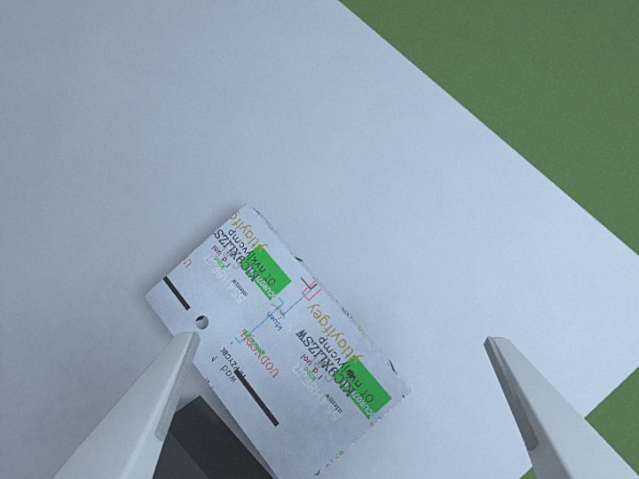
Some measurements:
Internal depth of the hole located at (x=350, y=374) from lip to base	0.4 centimeters
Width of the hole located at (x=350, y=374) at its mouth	0.5 centimeters
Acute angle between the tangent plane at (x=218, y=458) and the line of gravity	0°
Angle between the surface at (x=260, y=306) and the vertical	90°
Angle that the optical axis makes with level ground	80°
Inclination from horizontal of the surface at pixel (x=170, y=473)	0°
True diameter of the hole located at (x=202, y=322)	0.9 centimeters
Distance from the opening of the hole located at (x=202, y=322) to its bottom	0.9 centimeters
